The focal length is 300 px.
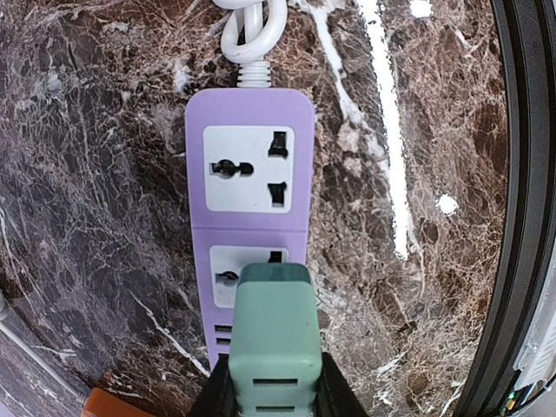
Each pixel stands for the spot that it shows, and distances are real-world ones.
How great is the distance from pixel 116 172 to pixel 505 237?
23.7 cm

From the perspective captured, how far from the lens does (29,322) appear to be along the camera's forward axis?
0.198m

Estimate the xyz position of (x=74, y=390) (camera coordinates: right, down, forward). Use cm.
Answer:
(-19.7, 18.1, 21.5)

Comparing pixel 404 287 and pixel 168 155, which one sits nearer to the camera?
pixel 168 155

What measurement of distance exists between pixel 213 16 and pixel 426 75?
105mm

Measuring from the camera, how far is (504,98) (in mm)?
121

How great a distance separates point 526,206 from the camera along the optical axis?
5.59 inches

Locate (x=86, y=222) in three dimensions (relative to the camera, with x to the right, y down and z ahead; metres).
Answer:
(-0.111, 0.008, 0.157)

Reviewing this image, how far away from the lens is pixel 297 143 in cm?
10.7

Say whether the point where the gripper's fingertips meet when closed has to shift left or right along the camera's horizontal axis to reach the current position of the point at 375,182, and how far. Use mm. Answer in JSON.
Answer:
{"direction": "right", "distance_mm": 50}

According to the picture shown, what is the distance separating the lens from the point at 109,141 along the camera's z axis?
0.139 metres

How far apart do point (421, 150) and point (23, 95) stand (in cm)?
23.1

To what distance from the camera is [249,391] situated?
0.077 metres

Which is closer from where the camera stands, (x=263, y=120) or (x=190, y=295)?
(x=263, y=120)

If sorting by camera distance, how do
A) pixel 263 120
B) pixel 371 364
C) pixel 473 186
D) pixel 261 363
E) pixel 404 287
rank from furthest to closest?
pixel 371 364 > pixel 404 287 > pixel 473 186 > pixel 263 120 > pixel 261 363

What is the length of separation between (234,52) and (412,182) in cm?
10.5

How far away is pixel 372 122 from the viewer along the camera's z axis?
0.132 metres

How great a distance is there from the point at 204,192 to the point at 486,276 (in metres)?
0.185

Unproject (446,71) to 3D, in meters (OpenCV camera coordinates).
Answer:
(0.088, -0.069, 0.120)

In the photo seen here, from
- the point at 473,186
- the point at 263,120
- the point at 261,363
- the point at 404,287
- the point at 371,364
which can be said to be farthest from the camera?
the point at 371,364

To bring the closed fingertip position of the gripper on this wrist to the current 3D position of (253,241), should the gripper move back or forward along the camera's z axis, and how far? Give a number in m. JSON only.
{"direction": "forward", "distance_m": 0.030}

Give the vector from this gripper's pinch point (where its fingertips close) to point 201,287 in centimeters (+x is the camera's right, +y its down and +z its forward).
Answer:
(-3.5, -1.8, 3.9)

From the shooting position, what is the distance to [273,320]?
0.084 m

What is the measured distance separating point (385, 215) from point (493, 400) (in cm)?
29.8

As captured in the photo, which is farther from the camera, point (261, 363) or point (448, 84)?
point (448, 84)

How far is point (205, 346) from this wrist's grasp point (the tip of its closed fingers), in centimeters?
11.3

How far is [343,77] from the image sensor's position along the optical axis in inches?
4.92
